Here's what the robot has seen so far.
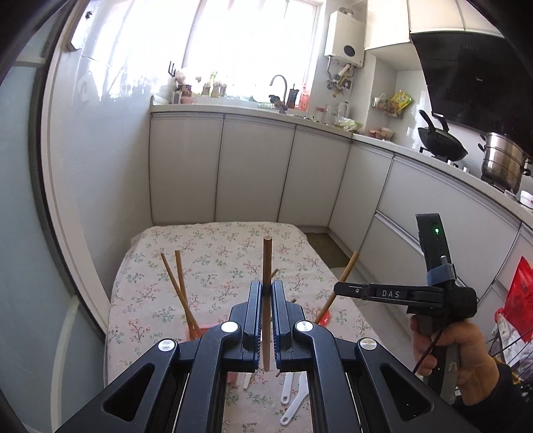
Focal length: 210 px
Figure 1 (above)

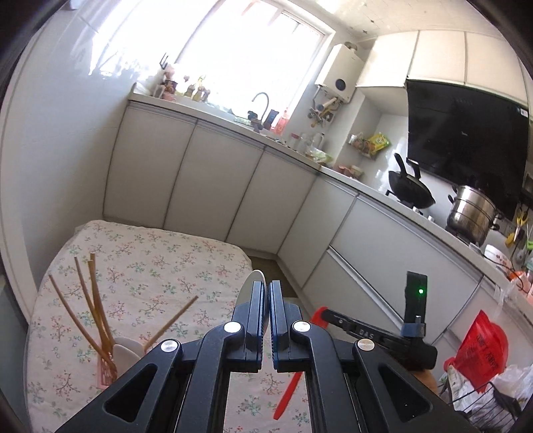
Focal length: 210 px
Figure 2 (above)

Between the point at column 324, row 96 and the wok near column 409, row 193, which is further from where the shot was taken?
the point at column 324, row 96
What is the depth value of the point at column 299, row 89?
149.9cm
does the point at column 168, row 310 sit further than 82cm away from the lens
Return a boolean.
false
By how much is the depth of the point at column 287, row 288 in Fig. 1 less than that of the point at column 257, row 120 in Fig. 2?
80.8cm
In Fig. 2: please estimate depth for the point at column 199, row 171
102.6cm
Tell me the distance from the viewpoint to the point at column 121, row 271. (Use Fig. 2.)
42.5cm
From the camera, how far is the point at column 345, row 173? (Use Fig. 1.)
126.9cm
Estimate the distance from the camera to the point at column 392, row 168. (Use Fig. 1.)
87.4cm
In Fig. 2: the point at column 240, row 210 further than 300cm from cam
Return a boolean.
false
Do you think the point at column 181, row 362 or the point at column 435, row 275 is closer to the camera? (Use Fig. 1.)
the point at column 181, row 362
